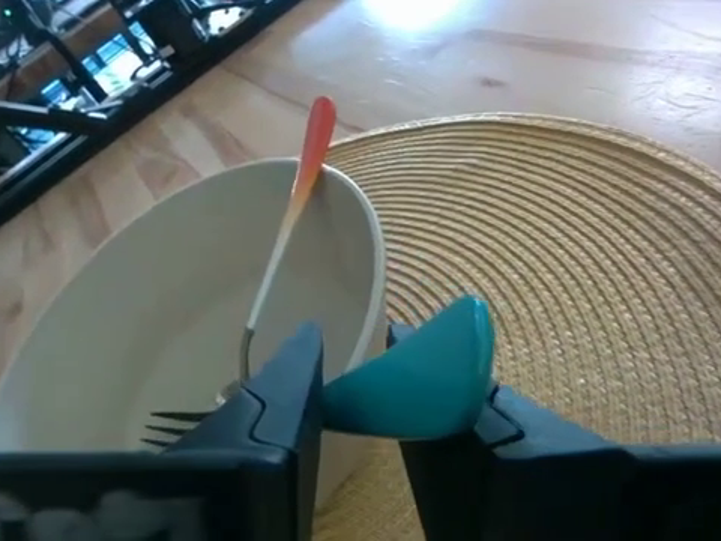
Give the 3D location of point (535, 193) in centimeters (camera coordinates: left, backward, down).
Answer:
(-7.9, -23.2, -3.6)

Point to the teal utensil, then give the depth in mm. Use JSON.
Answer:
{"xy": [418, 374], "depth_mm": 72}

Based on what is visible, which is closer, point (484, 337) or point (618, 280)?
point (484, 337)

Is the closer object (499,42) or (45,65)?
(499,42)

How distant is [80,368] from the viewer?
0.215 metres

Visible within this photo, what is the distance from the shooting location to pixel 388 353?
3.11 inches

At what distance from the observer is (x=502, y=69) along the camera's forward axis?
1.022ft

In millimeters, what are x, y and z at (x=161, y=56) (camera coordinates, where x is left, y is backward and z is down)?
(229, -542, -247)

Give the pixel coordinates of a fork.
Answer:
(245,347)

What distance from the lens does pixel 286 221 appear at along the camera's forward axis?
197 mm

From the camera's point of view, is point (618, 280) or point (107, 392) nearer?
point (618, 280)

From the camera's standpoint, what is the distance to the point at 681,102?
0.772ft

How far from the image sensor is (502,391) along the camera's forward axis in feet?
0.255

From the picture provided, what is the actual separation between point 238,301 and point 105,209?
9.60 inches

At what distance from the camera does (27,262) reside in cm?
41.6

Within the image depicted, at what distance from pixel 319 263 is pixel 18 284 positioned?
33.2 centimetres

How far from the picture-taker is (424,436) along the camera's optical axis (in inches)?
2.82

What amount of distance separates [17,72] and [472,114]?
1.427 meters

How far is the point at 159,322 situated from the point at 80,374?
1.78 inches
